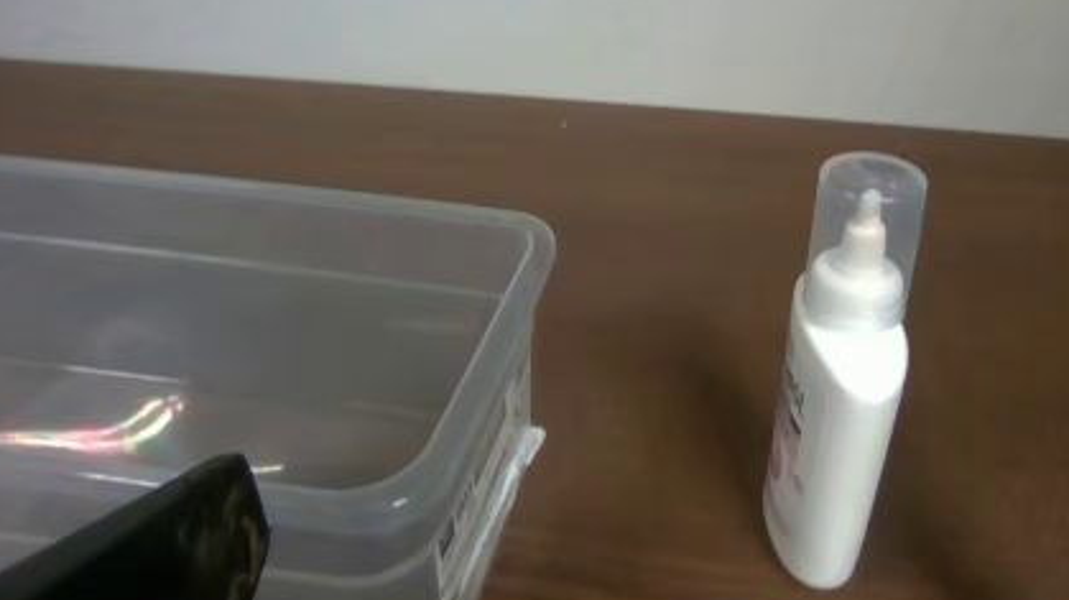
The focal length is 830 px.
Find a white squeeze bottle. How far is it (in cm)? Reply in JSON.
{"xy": [848, 338], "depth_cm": 23.6}
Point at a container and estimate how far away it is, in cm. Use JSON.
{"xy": [126, 322], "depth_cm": 33.0}
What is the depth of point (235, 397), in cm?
34.1
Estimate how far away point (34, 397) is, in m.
0.335
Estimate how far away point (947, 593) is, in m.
0.279
